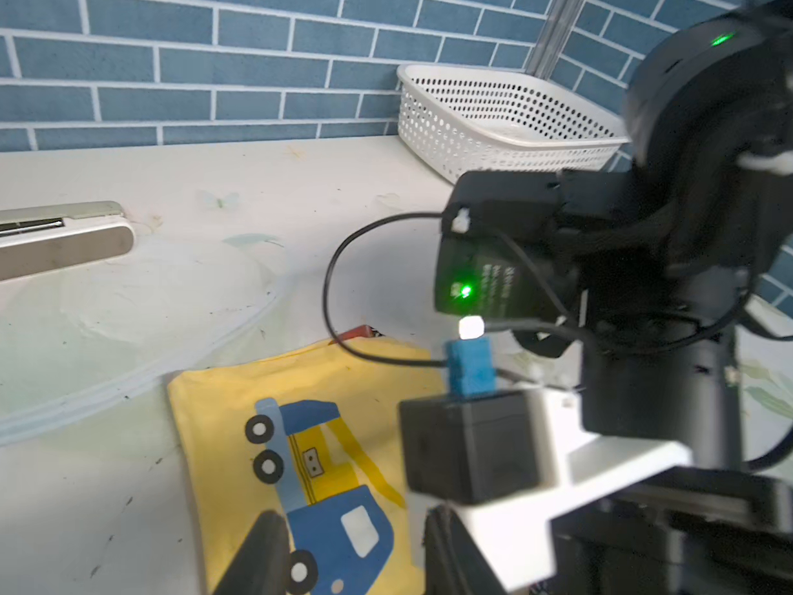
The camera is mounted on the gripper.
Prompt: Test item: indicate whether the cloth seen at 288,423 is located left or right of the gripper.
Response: Left, as far as I can tell.

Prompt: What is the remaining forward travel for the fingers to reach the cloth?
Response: Approximately 5.4 in.

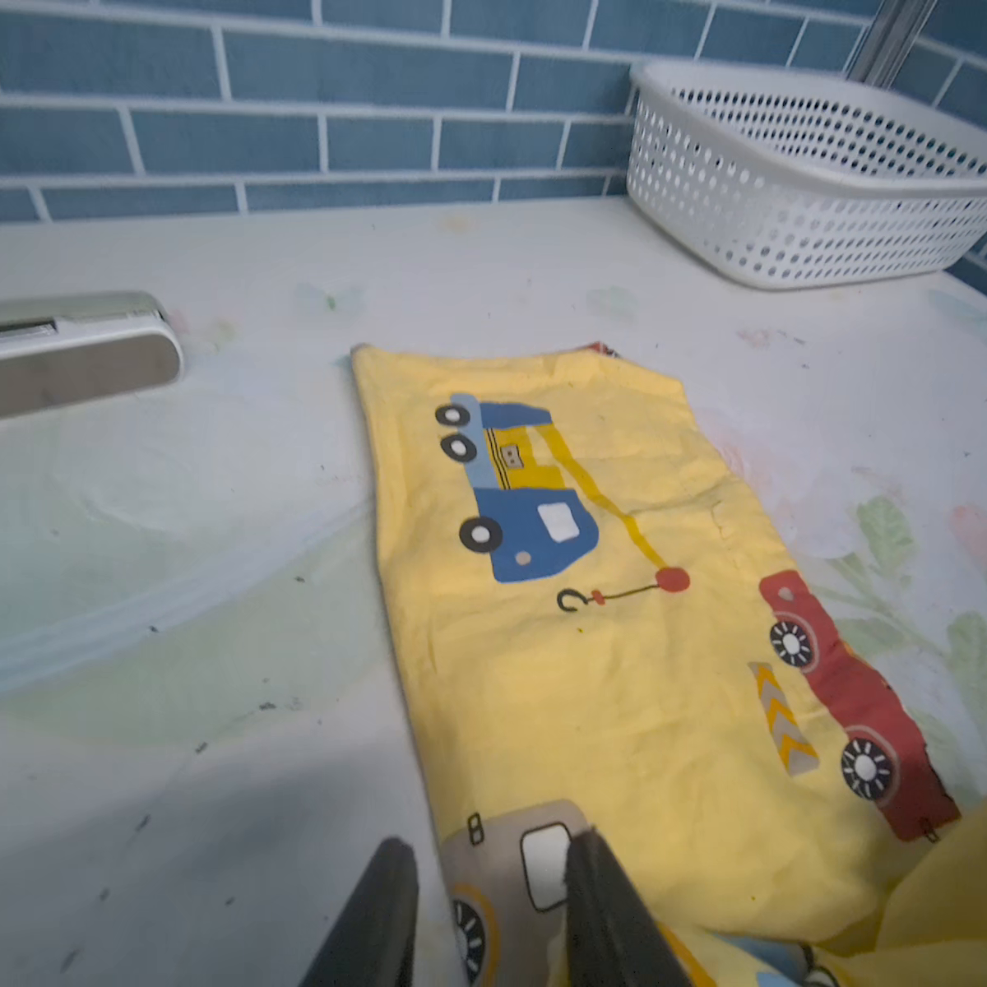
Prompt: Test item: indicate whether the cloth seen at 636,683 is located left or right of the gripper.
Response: Right, as far as I can tell.

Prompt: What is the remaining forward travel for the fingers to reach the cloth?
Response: Approximately 3.4 in.

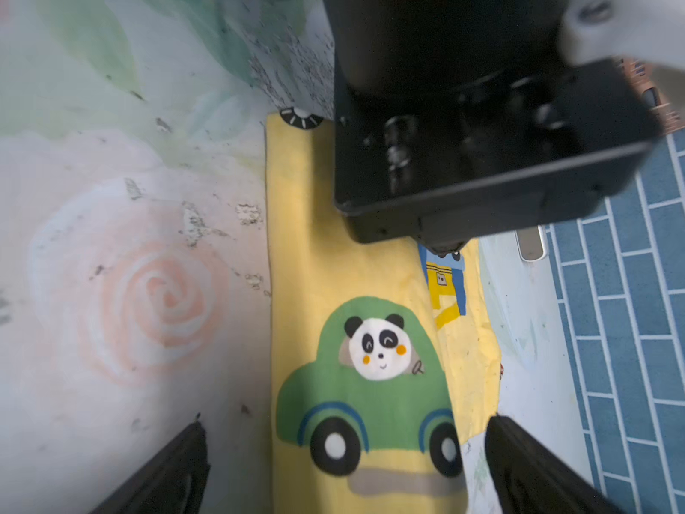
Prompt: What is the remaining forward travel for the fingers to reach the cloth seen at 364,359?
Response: Approximately 0.6 in.

